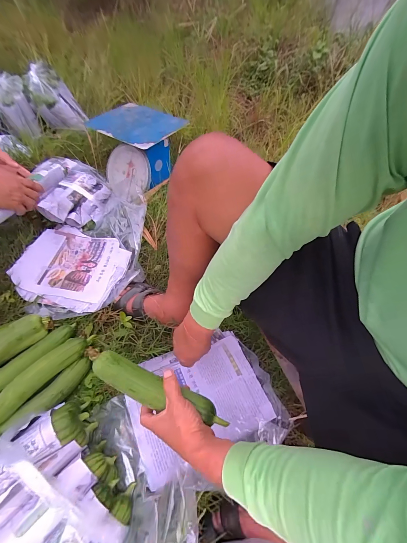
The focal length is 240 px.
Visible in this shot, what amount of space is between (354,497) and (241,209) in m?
0.348

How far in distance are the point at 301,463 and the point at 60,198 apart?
90.5cm

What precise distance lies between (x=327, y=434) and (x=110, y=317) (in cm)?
55.3

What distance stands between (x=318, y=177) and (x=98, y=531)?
598mm

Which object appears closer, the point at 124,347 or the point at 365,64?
the point at 365,64

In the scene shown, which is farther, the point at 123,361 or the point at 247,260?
the point at 123,361

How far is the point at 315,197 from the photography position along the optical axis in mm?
231

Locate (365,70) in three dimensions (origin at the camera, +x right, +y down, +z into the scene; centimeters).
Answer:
(12.0, -14.9, 17.5)

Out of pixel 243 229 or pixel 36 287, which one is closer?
pixel 243 229

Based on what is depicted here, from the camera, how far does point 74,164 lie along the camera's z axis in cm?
86.1

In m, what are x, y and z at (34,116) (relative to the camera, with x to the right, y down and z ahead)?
(-0.732, -0.669, 1.025)

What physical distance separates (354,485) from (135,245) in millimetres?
691

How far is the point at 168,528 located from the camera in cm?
39.9

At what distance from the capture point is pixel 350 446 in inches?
10.78

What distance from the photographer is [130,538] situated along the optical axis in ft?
1.373

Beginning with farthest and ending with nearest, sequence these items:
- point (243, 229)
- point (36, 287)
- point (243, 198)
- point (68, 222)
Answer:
point (68, 222)
point (36, 287)
point (243, 198)
point (243, 229)

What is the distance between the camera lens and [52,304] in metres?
0.670

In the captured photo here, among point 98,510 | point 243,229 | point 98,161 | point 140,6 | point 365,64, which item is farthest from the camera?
point 140,6

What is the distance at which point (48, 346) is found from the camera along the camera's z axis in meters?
0.597

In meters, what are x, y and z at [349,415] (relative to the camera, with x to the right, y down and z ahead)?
(0.179, 0.177, 0.291)

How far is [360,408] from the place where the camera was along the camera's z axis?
28.8 centimetres

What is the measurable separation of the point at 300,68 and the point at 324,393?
5.503ft

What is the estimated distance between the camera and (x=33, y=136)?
1.092 m
